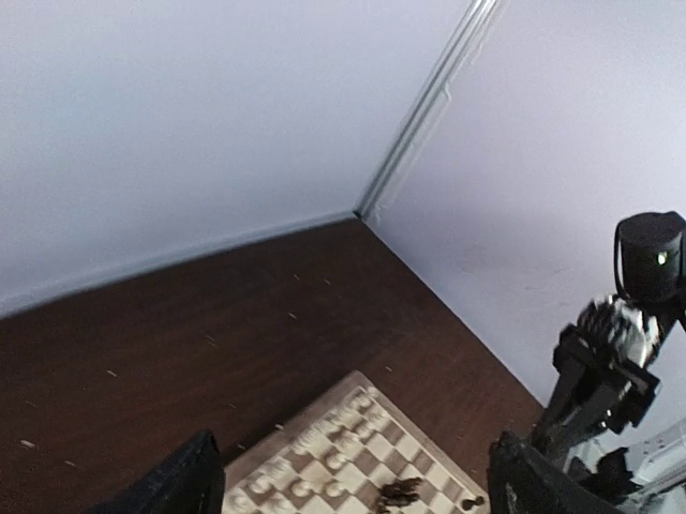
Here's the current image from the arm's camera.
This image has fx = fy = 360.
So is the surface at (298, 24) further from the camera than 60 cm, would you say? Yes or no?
No

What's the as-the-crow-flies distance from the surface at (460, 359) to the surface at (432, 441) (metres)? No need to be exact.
About 0.19 m

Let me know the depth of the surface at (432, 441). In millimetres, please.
About 482 mm

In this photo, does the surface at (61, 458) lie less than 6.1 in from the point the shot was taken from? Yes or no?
No

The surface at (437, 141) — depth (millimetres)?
About 733 mm

